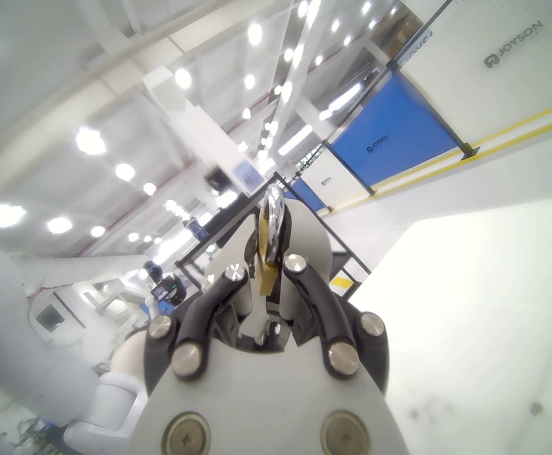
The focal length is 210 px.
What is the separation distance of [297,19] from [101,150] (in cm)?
409.0

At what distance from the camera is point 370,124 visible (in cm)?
247.0

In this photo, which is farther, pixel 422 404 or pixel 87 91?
pixel 87 91

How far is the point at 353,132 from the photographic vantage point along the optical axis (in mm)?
2741

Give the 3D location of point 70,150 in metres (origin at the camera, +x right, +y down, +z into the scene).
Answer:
(-2.870, -0.973, 2.796)

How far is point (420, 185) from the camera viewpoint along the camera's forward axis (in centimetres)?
221.4

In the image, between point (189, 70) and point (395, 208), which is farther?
point (189, 70)

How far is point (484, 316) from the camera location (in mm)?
276

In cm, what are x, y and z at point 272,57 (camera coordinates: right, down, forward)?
(-0.3, -313.5, 395.6)

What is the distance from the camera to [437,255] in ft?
1.450

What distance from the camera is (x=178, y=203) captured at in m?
5.756

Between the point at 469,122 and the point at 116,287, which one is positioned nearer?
the point at 469,122

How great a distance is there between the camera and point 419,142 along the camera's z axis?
7.260 ft

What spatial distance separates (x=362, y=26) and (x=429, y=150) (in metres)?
4.465

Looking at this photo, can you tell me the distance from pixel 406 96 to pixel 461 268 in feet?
7.453

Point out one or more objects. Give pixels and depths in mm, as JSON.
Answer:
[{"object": "lock", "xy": [267, 275], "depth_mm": 111}, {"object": "chrome shackle", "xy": [274, 207], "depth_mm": 105}]

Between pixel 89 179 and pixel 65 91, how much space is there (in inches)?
65.44

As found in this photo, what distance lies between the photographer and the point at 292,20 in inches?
140.54
